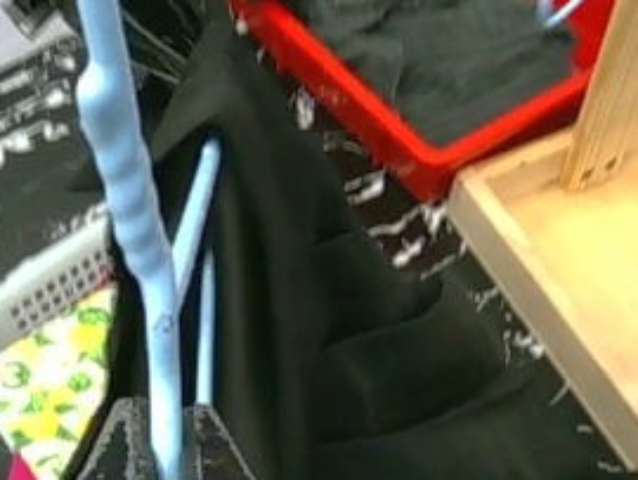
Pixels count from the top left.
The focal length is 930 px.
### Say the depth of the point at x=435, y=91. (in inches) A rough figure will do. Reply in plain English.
The distance between the lens and the point at x=435, y=91 is 32 in.

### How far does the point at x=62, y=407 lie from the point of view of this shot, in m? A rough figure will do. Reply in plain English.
From where the picture was taken, the point at x=62, y=407 is about 0.55 m away.

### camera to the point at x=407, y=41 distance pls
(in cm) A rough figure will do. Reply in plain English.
In this image, the depth of the point at x=407, y=41 is roughly 86 cm.

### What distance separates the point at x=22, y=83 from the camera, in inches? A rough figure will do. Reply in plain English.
The range from the camera to the point at x=22, y=83 is 35 in.

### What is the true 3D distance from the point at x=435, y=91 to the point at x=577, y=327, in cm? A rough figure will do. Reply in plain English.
Measured point to point, the point at x=435, y=91 and the point at x=577, y=327 are 24 cm apart.

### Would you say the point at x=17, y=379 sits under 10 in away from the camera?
no

